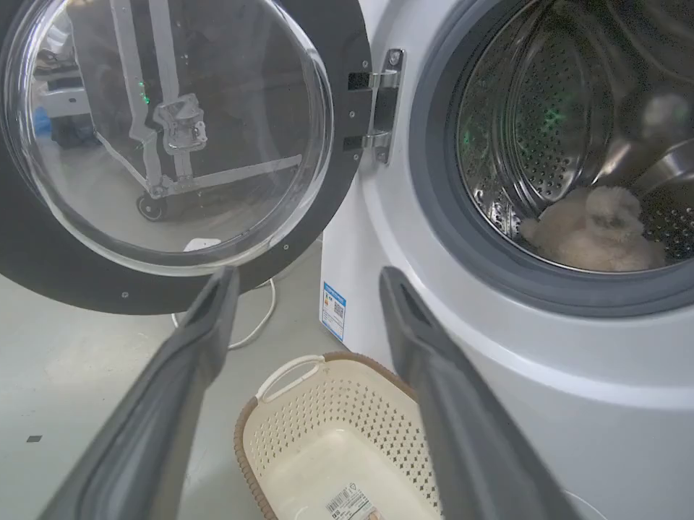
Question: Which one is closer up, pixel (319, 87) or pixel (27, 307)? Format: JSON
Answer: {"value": "pixel (319, 87)"}

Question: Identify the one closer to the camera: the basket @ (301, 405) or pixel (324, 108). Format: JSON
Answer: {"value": "pixel (324, 108)"}

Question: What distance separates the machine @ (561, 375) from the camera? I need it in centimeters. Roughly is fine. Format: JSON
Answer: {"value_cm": 40}

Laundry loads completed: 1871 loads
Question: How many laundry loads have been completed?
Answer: 1871 loads have been completed.

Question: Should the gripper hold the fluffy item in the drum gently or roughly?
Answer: Gently

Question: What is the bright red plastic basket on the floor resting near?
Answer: The basket is cream, not red; it's near the washing machine.

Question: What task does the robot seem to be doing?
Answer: It seems to be moving a fluffy item between the washing machine and the laundry basket.

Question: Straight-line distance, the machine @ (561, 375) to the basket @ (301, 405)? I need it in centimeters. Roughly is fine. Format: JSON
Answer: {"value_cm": 34}

